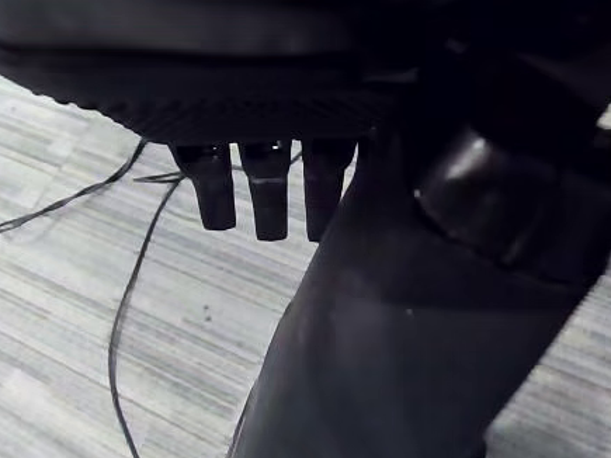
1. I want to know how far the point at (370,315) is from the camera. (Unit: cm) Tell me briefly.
Roughly 7.3 centimeters from the viewpoint.
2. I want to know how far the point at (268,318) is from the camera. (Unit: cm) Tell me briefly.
Roughly 64.6 centimeters from the viewpoint.
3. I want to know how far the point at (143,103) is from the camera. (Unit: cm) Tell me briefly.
Roughly 7.0 centimeters from the viewpoint.
